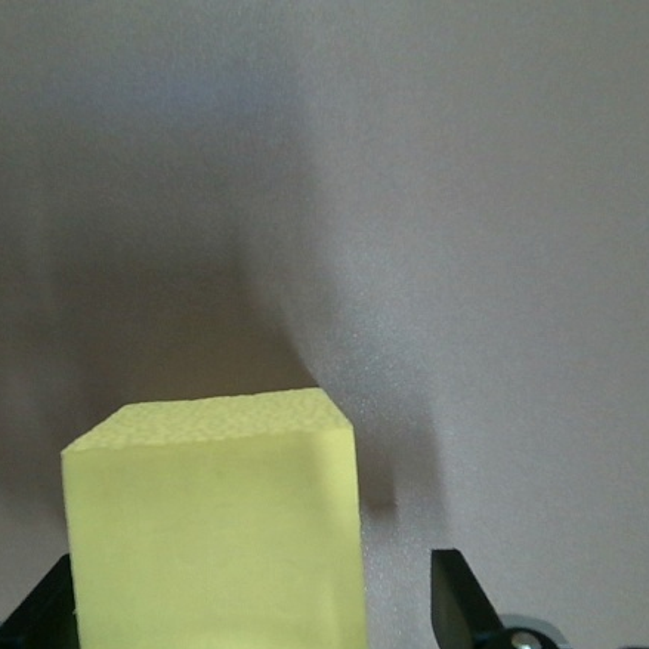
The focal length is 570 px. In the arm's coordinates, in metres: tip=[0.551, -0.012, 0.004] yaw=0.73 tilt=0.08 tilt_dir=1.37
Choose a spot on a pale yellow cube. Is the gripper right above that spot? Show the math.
Pale yellow cube: at (219, 555)
Going straight down, the gripper lands at: (264, 565)
Gap right in the image: about -0.009 m
Gap up in the image: about 0.024 m
Image right, in the arm's axes = (cos(yaw), sin(yaw)) = (cos(0.73), sin(0.73)) = (0.745, 0.667)
Image up, in the arm's axes = (-sin(yaw), cos(yaw)) = (-0.667, 0.745)
Move = gap right * image right + gap up * image up = -0.009 * (0.745, 0.667) + 0.024 * (-0.667, 0.745) = (-0.023, 0.012) m
New position = tip + move = (0.551, -0.012) + (-0.023, 0.012) = (0.528, 0.000) m
Length of the move = sqrt((-0.023)^2 + 0.012^2) = 0.026 m
Lined up (within 0.02 m)? 0.026 >= 0.02, so no
